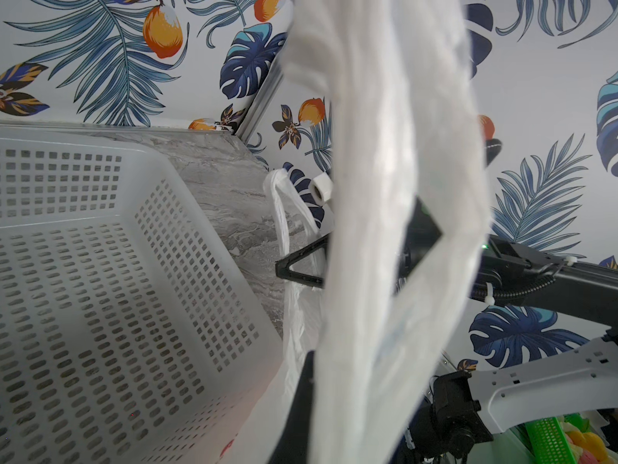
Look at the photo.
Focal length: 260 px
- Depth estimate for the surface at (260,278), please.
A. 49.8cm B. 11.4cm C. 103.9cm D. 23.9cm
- A
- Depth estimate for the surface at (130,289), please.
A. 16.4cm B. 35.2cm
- B
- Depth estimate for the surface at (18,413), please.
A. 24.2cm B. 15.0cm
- A
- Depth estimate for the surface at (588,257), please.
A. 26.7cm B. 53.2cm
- B
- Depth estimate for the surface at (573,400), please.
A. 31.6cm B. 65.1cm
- A
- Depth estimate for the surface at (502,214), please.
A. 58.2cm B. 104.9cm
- A
